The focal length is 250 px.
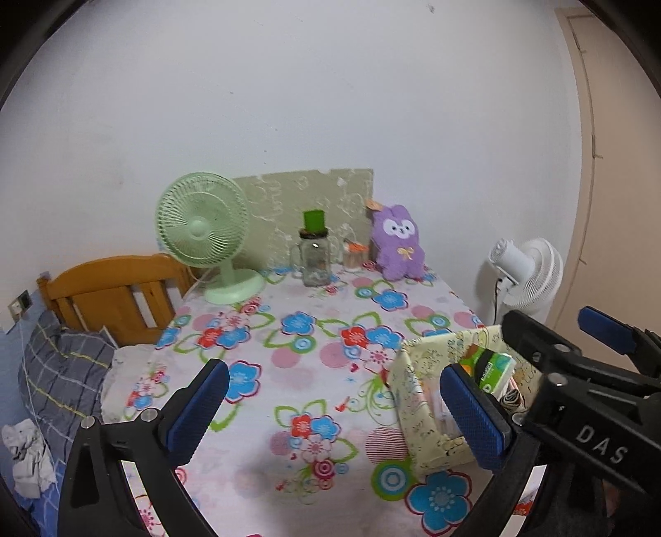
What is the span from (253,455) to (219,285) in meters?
0.478

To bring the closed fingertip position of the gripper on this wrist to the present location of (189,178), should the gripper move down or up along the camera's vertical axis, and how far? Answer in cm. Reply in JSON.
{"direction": "up", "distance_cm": 25.4}

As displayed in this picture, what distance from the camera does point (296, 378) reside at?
391 mm

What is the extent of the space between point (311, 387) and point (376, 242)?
44.9cm

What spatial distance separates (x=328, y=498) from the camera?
0.217m

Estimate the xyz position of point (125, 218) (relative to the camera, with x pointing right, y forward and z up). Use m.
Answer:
(-0.676, 0.599, 0.229)

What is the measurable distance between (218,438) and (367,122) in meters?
0.781

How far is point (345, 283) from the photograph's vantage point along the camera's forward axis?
0.662 m

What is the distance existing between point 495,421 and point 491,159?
919 mm

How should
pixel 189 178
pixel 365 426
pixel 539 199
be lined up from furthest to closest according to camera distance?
pixel 539 199 → pixel 189 178 → pixel 365 426

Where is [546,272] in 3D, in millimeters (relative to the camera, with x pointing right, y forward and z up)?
(670, 589, 51)

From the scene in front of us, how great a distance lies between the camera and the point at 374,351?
43.8 cm

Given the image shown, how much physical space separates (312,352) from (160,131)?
0.737 meters

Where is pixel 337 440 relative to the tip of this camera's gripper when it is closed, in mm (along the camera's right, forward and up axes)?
(6, 159, -163)

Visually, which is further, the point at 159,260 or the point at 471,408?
the point at 159,260

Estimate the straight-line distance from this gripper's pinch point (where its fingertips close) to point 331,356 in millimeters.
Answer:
312

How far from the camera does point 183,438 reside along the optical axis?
65mm

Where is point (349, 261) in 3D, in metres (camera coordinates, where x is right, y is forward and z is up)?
(0.045, 0.708, 0.076)

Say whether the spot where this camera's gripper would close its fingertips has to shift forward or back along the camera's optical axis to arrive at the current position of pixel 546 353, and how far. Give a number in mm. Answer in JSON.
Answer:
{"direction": "back", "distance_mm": 57}

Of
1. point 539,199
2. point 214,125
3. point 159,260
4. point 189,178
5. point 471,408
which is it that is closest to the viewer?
point 471,408

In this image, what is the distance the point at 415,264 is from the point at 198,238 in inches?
20.99

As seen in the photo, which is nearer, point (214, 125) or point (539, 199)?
point (214, 125)

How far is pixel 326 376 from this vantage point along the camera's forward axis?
0.392m

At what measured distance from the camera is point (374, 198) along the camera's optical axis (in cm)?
70.6

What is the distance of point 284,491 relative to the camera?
22.5 cm

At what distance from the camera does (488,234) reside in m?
0.806

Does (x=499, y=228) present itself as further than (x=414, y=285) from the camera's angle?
Yes
